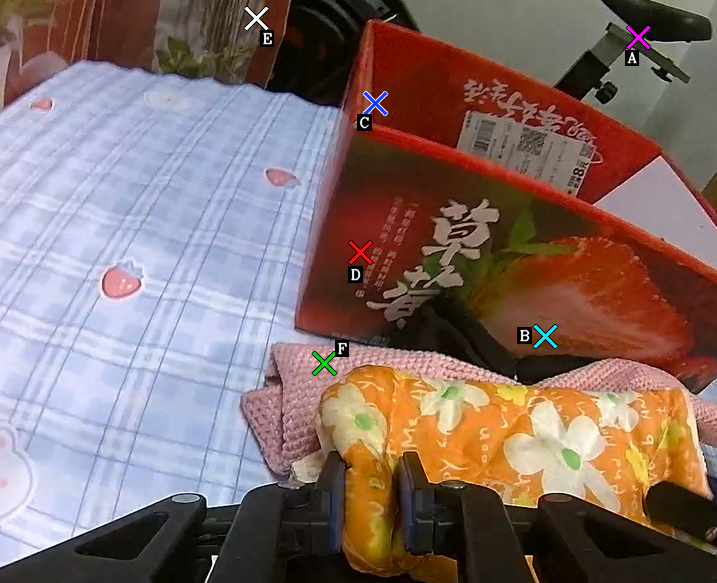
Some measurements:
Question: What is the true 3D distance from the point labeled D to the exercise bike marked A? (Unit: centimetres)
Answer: Approximately 93.7cm.

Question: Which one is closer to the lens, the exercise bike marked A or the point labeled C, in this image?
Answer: The point labeled C.

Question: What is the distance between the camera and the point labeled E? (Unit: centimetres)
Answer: Approximately 79.6cm.

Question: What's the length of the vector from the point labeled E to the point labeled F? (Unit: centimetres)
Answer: Approximately 82.4cm.

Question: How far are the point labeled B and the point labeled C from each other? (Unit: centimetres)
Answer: Approximately 24.8cm.

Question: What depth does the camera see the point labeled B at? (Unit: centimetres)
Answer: Approximately 25.5cm.

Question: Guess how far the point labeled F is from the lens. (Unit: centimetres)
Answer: Approximately 21.5cm.

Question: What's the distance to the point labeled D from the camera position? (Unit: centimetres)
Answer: Approximately 22.7cm.

